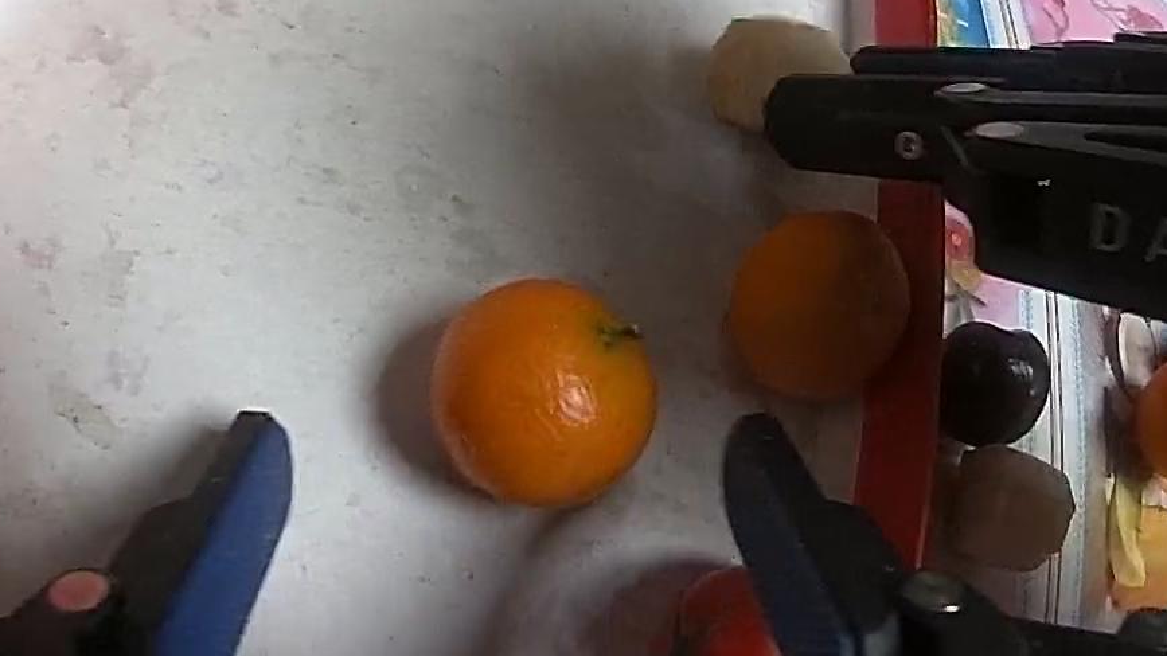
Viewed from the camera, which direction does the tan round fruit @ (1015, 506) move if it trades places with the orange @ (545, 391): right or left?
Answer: Left
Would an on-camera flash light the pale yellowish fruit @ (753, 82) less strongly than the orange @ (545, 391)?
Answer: Yes
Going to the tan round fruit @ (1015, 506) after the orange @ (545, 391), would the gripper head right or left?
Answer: Right
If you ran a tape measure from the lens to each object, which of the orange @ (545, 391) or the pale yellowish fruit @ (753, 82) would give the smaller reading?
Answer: The orange
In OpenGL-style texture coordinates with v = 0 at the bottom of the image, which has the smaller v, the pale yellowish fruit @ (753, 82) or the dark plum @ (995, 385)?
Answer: The dark plum
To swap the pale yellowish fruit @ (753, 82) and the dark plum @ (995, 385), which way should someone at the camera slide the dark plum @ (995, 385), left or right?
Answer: Left
